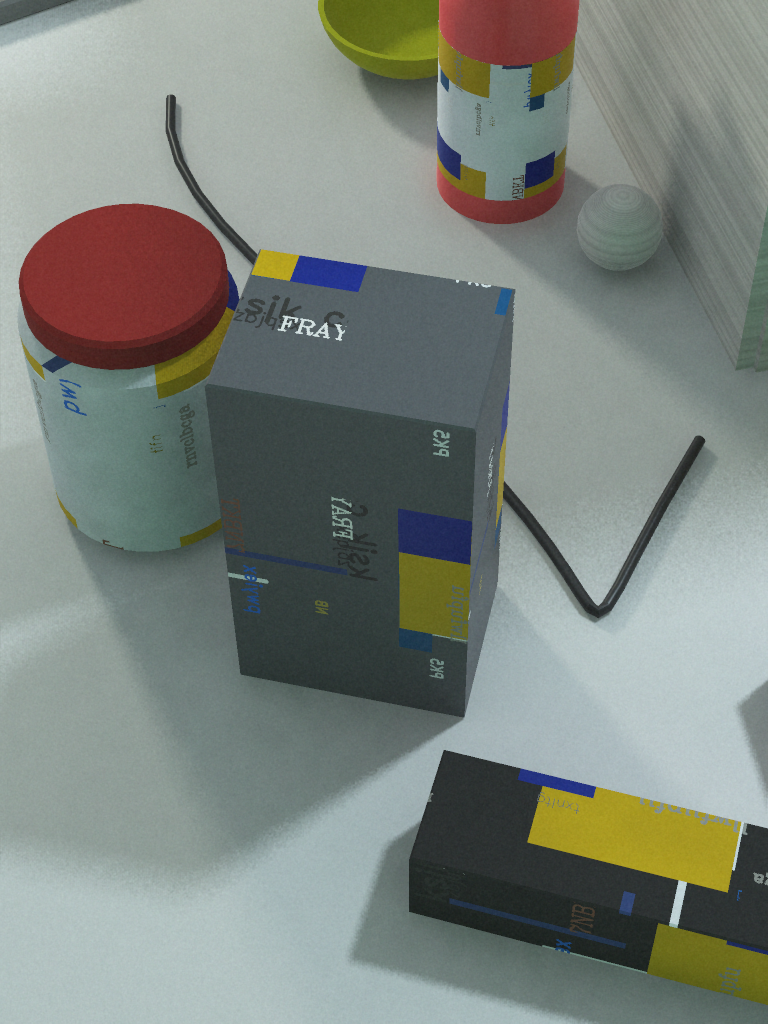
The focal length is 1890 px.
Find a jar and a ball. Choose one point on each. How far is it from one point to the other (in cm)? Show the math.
Jar: at (128, 370), depth ~ 70.0 cm
Ball: at (619, 227), depth ~ 85.8 cm
Gap in the image plane ~ 21.6 cm
Depth gap = 85.8 - 70.0 = 15.8 cm
Total distance = sqrt(gap in the image plane**2 + depth gap**2) = sqrt(21.6**2 + 15.8**2) = 26.8 cm
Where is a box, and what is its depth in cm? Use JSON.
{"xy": [362, 476], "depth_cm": 63.2}
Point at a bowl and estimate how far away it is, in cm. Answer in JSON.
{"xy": [385, 35], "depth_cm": 99.6}
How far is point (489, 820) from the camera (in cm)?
65.8
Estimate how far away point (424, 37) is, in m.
0.994
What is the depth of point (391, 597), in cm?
68.1
